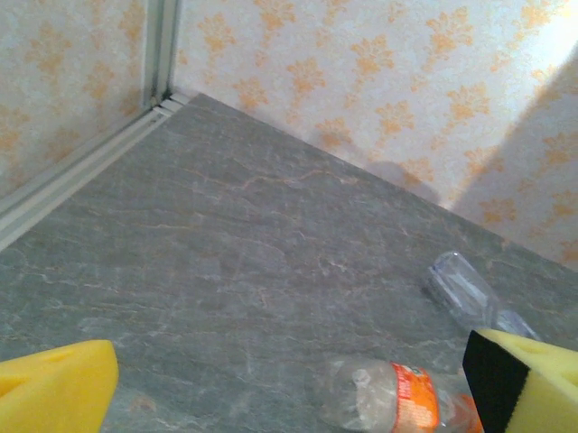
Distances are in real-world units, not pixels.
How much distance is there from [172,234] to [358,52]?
13.22 inches

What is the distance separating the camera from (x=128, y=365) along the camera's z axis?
0.28 m

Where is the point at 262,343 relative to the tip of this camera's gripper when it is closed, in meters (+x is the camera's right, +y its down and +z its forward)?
(-0.021, 0.080, 0.230)

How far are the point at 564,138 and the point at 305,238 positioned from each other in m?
0.37

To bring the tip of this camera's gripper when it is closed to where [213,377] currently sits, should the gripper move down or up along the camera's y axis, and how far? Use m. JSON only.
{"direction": "down", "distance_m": 0.097}

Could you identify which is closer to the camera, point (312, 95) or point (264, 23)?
point (264, 23)

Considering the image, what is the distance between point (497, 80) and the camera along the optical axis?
1.457 feet

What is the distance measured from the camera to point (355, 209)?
49.9 centimetres

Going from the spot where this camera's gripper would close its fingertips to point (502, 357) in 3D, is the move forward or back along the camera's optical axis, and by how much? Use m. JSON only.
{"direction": "back", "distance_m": 0.018}

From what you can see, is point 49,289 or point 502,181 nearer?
point 49,289

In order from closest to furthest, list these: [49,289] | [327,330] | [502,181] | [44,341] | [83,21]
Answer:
[44,341] → [49,289] → [327,330] → [83,21] → [502,181]

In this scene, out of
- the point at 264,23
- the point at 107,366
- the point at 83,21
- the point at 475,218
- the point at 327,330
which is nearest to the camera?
the point at 107,366

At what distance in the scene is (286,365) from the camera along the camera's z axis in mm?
317

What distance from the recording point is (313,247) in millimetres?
425

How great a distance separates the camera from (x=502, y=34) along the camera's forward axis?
0.41m

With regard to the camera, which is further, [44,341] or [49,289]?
[49,289]

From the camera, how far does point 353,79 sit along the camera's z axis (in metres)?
0.49

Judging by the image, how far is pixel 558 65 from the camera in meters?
0.42

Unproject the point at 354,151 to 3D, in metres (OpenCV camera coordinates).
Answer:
(0.111, -0.105, 0.562)

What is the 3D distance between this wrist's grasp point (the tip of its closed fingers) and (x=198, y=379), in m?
0.23

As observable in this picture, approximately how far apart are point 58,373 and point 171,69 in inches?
22.34

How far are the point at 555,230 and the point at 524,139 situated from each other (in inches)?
6.77

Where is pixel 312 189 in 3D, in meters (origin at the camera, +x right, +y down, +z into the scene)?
(0.040, -0.038, 0.497)

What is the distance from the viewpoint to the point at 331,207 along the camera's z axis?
0.49m

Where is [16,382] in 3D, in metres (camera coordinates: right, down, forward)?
(-0.054, 0.033, 0.071)

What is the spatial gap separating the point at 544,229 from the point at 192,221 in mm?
531

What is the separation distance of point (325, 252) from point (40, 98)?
0.36 metres
